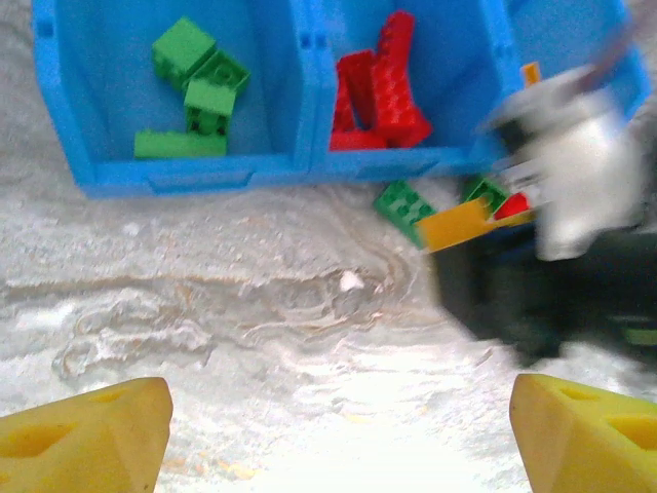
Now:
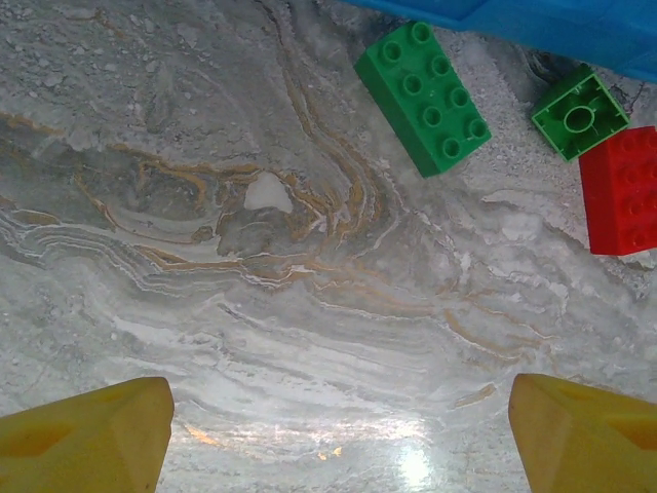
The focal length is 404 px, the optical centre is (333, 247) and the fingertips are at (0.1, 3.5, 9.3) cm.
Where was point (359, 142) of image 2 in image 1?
[384, 241]
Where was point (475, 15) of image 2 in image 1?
[427, 171]
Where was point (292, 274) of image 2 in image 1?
[373, 318]
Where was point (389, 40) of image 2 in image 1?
[387, 192]
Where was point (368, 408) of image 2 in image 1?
[432, 380]
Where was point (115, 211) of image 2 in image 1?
[282, 311]
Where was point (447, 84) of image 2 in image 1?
[420, 205]
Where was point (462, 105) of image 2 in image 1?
[430, 212]
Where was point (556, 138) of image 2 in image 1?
[477, 212]
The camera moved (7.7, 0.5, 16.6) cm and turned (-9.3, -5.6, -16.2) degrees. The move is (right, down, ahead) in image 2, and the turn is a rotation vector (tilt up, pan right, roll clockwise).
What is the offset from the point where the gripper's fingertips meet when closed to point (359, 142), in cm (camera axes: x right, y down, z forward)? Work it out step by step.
Same point in image 1: (384, 241)
Lens distortion: small
With the camera's turn undone = (384, 241) rotated by (9.3, 5.6, 16.2) degrees = (434, 196)
Parallax in x = 434 - 359 = 75 px
Pixels from centre = 434 - 333 = 101 px
Depth = (focal length * move right - pixels from centre * move ahead) / parallax = (404 * 7.7 - 101 * 16.6) / 75 = (3110.8 - 1676.6) / 75 = 1434.2 / 75 = 19.1 cm
Right of the camera = (x - centre x) * depth / focal length = (359 - 333) * 19.1 / 404 = 1.2 cm
Down from the camera = (y - centre y) * depth / focal length = (142 - 247) * 19.1 / 404 = -5.0 cm
Offset = (right, down, depth) - fingertips = (1.2, -5.0, 19.1) - (0.1, 3.5, 9.3) = (1.1, -8.5, 9.8) cm
If I closed now, would that point be between the fingertips? no
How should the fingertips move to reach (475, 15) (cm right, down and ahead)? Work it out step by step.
Same point in image 1: (427, 171)
Lens distortion: small
With the camera's turn undone = (427, 171) rotated by (9.3, 5.6, 16.2) degrees = (503, 136)
Parallax in y = 136 - 15 = 121 px
Pixels from centre = 136 - 247 = -111 px
Depth = (focal length * move down - pixels from centre * move ahead) / parallax = (404 * 0.5 - (-111) * 16.6) / 121 = (202 - (-1842.6)) / 121 = 2044.6 / 121 = 16.9 cm
Right of the camera = (x - centre x) * depth / focal length = (475 - 333) * 16.9 / 404 = 5.9 cm
Down from the camera = (y - centre y) * depth / focal length = (15 - 247) * 16.9 / 404 = -9.7 cm
Offset = (right, down, depth) - fingertips = (5.9, -9.7, 16.9) - (0.1, 3.5, 9.3) = (5.8, -13.2, 7.6) cm
If I closed now, would that point be between the fingertips? no
